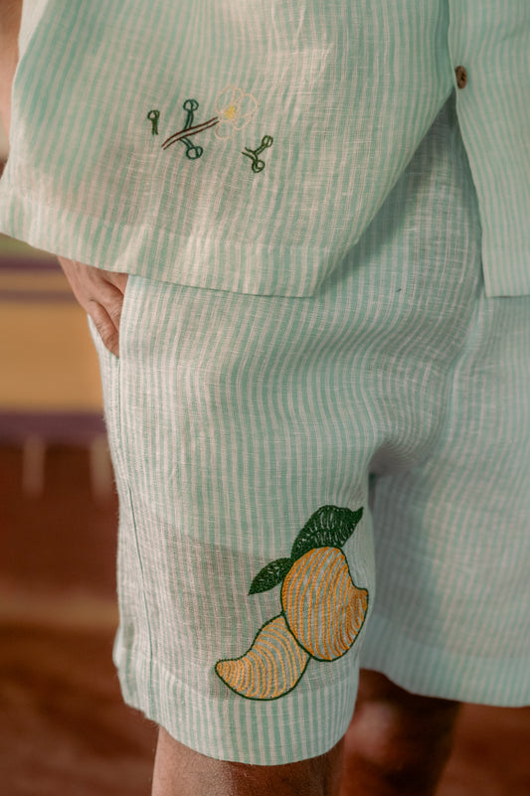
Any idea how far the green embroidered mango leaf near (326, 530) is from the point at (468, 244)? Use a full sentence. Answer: Between the green embroidered mango leaf near (326, 530) and the point at (468, 244), the distance is 271 mm.
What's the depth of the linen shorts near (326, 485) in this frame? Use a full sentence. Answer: The linen shorts near (326, 485) have a depth from the camera of 1005 mm.
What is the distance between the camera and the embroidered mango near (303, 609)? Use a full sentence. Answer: The distance between the camera and the embroidered mango near (303, 609) comes out to 1005 mm.
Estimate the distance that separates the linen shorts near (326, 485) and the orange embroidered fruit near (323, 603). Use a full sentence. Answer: Going straight from the linen shorts near (326, 485) to the orange embroidered fruit near (323, 603) covers 99 mm.
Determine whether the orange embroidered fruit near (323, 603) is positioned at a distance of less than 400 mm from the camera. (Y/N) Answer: N
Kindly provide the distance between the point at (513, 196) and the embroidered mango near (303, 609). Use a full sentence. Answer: Between the point at (513, 196) and the embroidered mango near (303, 609), the distance is 389 mm.
